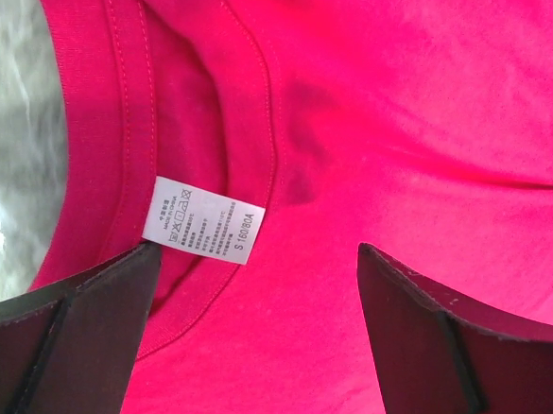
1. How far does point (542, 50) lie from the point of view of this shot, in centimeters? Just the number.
21.3
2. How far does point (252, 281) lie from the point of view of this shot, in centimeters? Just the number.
17.8
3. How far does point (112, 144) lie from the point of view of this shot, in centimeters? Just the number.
12.7
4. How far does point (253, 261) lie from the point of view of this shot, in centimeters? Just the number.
17.4
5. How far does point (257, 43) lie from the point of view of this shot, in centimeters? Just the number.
14.0
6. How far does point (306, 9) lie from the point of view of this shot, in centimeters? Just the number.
14.2
